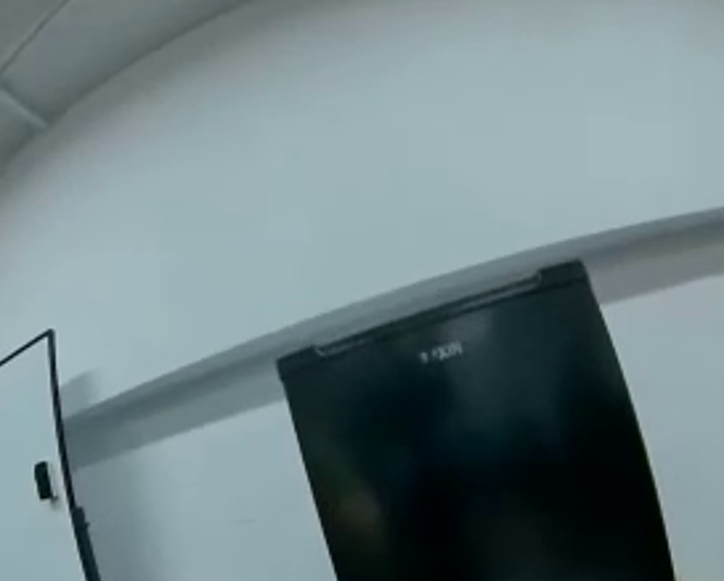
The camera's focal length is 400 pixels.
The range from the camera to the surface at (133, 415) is 1251 millimetres.
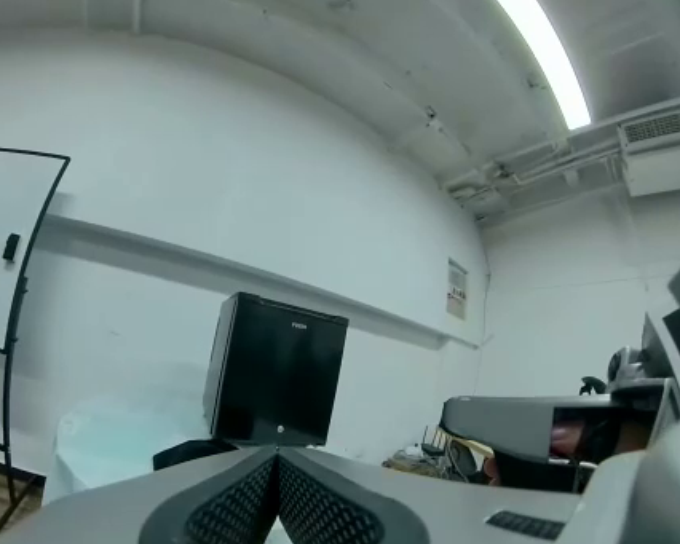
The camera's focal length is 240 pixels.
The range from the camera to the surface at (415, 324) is 2039 millimetres.
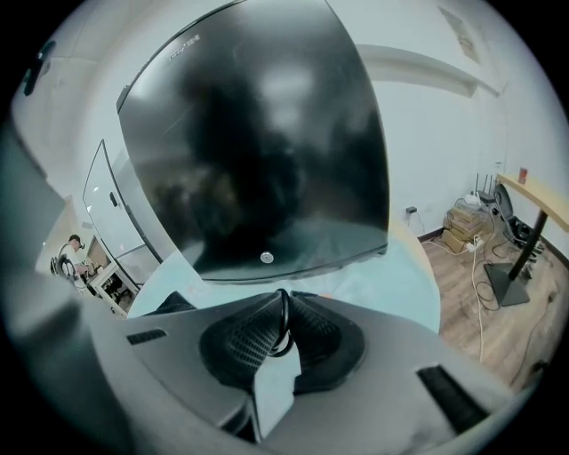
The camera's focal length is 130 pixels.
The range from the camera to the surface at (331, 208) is 168 millimetres.
